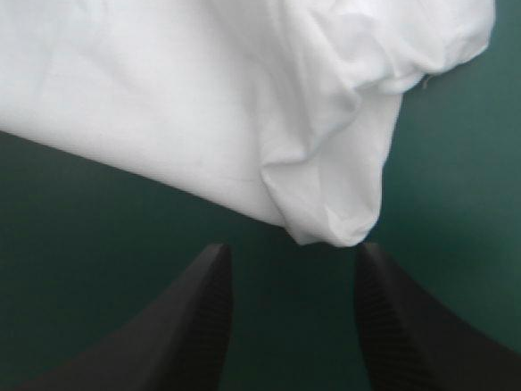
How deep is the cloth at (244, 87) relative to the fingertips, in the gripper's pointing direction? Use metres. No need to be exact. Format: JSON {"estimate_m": 0.05}
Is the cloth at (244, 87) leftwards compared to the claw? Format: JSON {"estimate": true}
